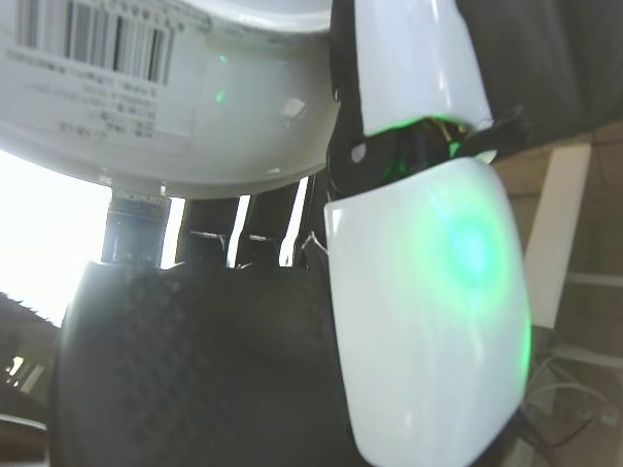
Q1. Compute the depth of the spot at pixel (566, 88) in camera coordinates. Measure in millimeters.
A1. 784

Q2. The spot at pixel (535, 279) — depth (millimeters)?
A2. 1670

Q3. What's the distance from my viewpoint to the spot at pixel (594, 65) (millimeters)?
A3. 733

